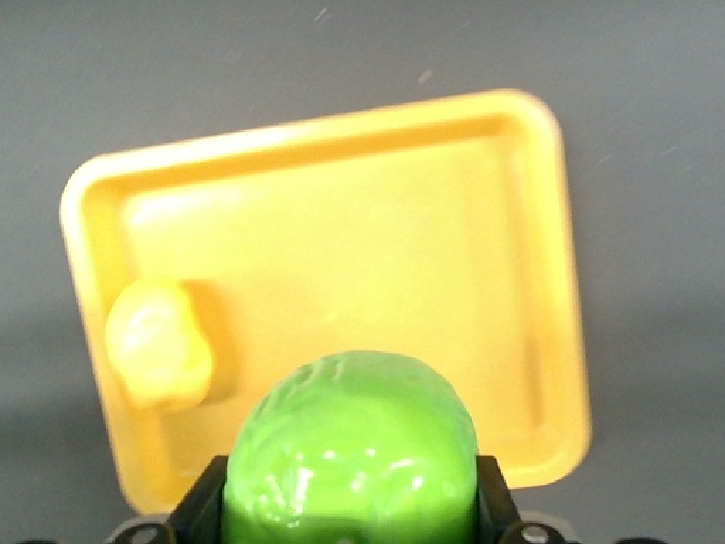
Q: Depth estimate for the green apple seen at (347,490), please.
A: about 11.2 cm
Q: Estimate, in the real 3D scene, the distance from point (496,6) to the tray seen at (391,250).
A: about 17.5 cm
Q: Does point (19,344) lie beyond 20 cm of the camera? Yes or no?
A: yes
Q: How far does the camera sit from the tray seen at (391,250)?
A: about 38.3 cm
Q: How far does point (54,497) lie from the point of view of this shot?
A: about 42.1 cm
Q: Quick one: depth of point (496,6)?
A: about 36.4 cm
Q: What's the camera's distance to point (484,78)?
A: about 36.9 cm
